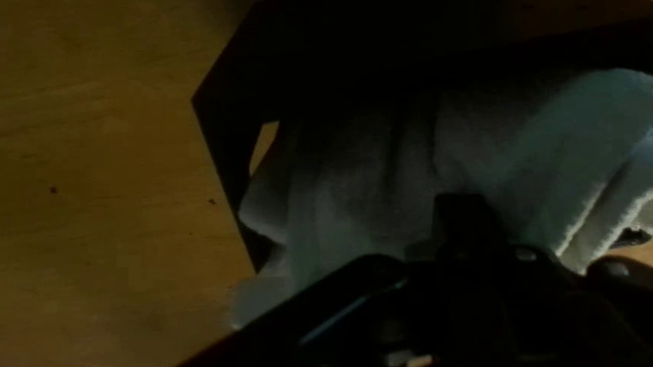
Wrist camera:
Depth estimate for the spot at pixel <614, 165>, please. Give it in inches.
5.2

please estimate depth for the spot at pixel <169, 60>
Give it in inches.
11.6

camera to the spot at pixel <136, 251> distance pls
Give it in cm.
36.5

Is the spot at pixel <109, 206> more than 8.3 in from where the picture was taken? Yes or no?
yes

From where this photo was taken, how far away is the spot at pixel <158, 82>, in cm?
30.1

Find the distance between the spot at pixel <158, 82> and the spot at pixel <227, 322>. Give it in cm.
17.8

